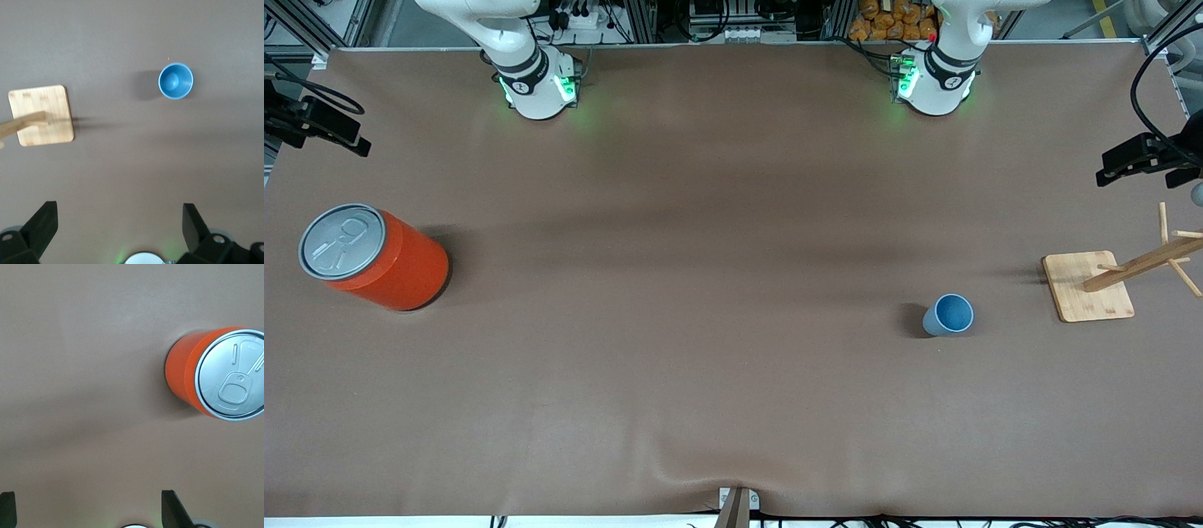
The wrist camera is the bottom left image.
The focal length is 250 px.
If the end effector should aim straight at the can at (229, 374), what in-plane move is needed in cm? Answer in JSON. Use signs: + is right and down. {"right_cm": 23.2, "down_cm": -8.0}
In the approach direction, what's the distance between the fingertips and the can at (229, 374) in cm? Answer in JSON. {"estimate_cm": 28.1}
